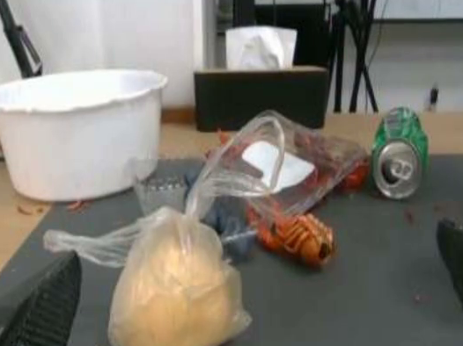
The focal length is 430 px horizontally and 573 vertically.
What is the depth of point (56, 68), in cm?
84.0
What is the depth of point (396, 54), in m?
2.694
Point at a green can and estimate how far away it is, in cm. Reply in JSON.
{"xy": [401, 143], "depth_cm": 48.4}
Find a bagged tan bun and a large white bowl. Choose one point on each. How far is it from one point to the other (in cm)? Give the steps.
Bagged tan bun: pixel (175, 310), depth ≈ 26.4 cm
Large white bowl: pixel (72, 127), depth ≈ 46.8 cm
Difference in the image plane ≈ 17.5 cm
Depth difference = 46.8 - 26.4 = 20.4 cm
Straight-line distance = √(difference in the image plane² + depth difference²) = √(17.5² + 20.4²) = 26.9 cm
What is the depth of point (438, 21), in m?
2.439
